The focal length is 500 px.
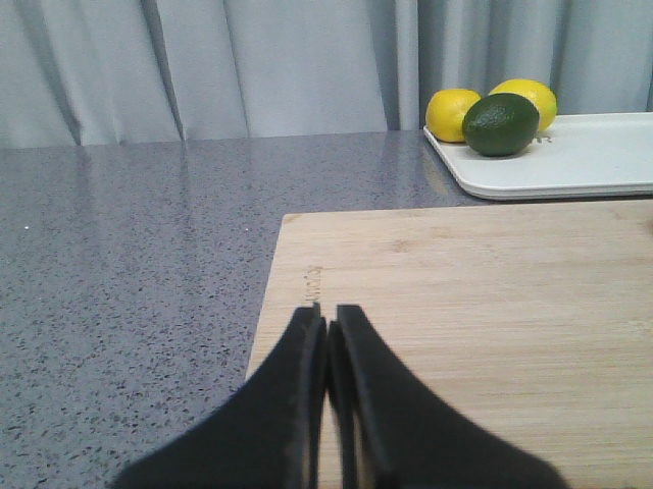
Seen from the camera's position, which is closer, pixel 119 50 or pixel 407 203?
pixel 407 203

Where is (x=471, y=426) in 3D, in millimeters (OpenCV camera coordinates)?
(20, 28, 69)

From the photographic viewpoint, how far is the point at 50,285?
13.01 inches

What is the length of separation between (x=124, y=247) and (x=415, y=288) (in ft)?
0.750

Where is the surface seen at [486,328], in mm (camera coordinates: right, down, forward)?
(76, 51, 240)

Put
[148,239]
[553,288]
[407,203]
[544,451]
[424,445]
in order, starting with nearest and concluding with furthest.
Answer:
[424,445], [544,451], [553,288], [148,239], [407,203]

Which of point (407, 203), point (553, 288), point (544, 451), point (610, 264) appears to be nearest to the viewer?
point (544, 451)

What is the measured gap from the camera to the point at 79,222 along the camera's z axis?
0.433 meters

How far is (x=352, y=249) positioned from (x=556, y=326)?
0.128 metres

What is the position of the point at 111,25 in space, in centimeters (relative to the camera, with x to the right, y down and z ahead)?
(-26.1, -23.8, 61.1)

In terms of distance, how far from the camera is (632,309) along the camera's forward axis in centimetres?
24.9

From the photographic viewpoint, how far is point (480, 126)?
1.671ft

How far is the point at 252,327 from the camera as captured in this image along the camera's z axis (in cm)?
27.2

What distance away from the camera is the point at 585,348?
0.732 ft

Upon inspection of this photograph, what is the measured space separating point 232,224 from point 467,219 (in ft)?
0.611

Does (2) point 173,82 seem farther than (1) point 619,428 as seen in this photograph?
Yes

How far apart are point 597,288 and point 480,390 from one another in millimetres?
108

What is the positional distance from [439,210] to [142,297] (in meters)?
0.215

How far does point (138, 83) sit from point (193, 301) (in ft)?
1.446

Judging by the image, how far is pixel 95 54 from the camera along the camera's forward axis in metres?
0.632

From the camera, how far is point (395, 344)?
0.760ft

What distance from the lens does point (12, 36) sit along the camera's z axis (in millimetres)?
624

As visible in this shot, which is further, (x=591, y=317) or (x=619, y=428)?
(x=591, y=317)
